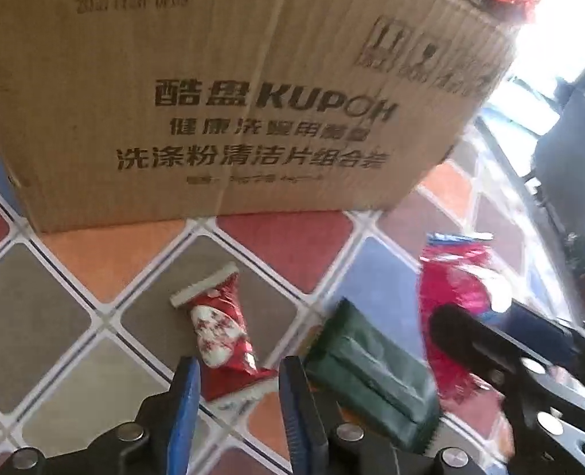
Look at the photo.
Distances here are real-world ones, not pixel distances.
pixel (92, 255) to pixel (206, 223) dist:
2.6 inches
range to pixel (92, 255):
6.3 inches
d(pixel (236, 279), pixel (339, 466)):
4.7 inches
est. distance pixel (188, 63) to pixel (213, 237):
4.0 inches
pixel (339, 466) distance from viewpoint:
2.6 inches
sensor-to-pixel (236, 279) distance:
6.9 inches
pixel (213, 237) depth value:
7.4 inches
